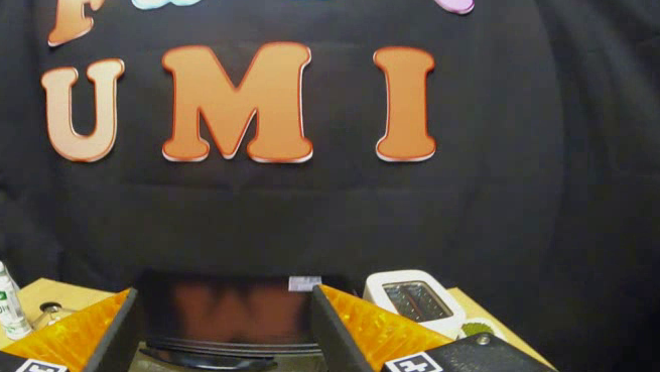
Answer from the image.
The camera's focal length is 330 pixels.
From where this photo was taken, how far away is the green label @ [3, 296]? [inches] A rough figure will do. The camera is 12 inches from the green label @ [3, 296].
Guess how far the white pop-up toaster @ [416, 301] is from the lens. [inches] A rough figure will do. 18 inches.
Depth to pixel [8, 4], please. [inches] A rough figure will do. That's 21 inches.
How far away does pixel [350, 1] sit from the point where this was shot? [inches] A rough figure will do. The camera is 27 inches from pixel [350, 1].
